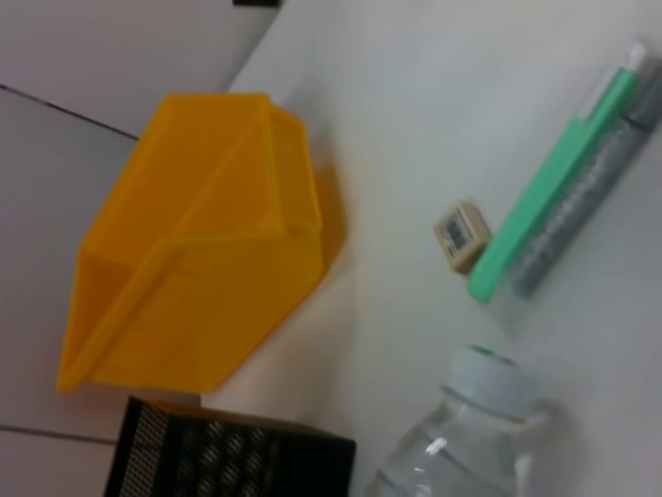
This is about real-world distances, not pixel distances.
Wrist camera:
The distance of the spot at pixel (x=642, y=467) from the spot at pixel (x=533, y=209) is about 11.0 centimeters.
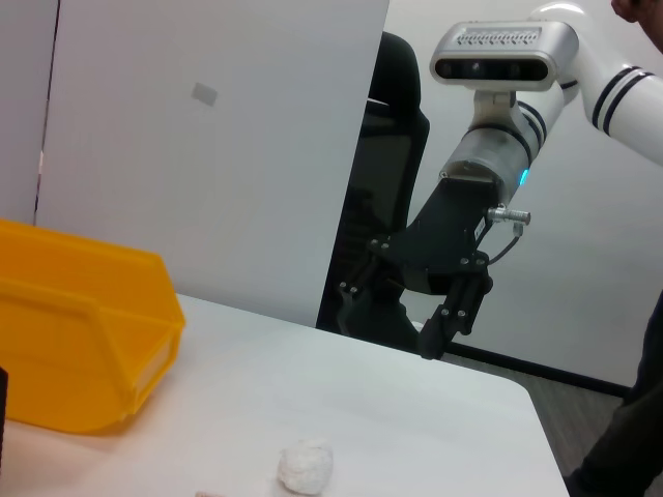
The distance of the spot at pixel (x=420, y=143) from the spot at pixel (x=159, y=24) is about 117.2 centimeters.
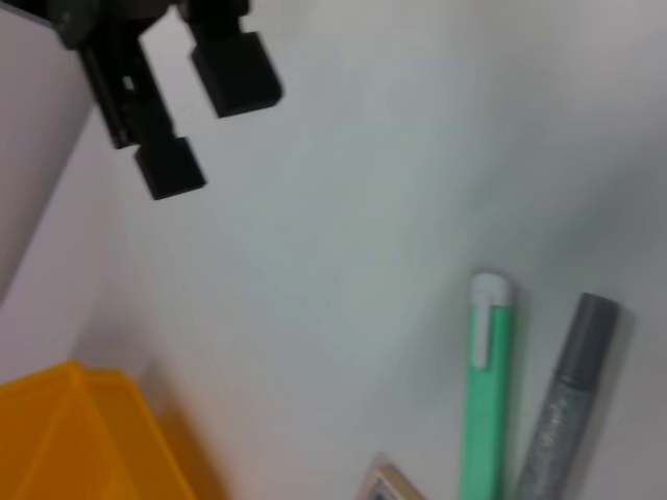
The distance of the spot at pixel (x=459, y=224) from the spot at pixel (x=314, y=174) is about 9.6 centimeters.
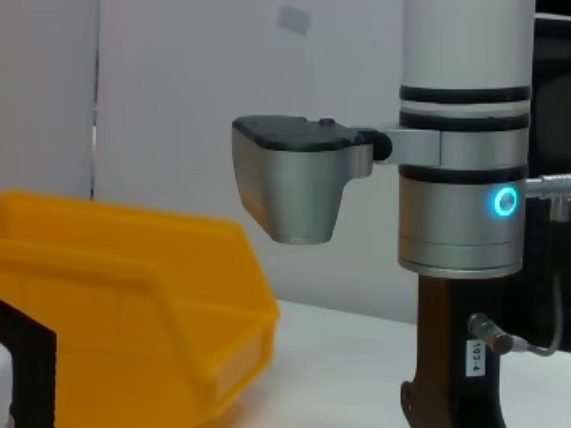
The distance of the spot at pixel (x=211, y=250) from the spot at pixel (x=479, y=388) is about 28.0 centimeters.
